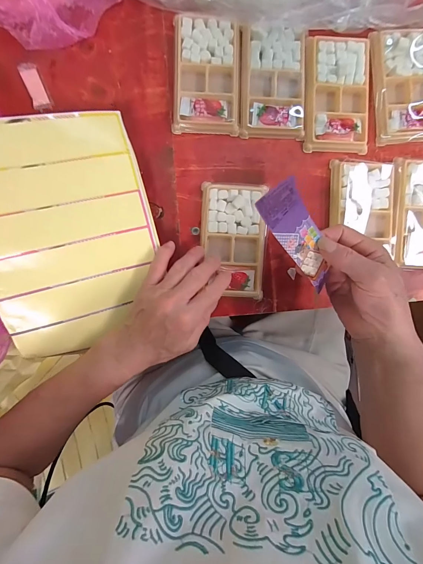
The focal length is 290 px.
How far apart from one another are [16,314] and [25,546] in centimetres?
20.8

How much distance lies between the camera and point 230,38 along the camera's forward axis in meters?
0.342

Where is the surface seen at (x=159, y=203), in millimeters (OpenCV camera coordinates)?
(-64, -97, 354)

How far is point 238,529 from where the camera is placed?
0.591 feet

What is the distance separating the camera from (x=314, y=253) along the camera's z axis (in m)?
0.274

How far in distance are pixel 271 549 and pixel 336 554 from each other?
0.127 feet

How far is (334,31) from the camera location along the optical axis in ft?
1.190

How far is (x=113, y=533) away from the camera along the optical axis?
0.167m

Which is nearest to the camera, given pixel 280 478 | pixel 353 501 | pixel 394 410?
pixel 353 501

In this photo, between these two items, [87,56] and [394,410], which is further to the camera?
[87,56]

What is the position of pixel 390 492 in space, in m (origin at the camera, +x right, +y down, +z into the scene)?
(0.128, 0.151, 0.206)

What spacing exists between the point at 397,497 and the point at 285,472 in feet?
0.254

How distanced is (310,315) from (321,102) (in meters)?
0.314

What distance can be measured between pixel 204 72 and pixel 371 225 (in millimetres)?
280

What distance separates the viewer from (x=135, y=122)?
0.353 metres

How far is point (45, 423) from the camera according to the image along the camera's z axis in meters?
0.287

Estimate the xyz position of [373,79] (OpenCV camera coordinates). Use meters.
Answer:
(0.202, -0.252, 0.359)

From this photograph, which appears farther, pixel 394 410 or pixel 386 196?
pixel 386 196

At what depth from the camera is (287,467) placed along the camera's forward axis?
0.222 m

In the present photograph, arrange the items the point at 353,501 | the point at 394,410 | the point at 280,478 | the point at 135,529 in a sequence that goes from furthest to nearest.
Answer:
the point at 394,410, the point at 280,478, the point at 353,501, the point at 135,529

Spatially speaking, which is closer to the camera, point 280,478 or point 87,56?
point 280,478

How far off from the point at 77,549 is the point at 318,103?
47.8 cm

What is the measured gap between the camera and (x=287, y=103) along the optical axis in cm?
34.7
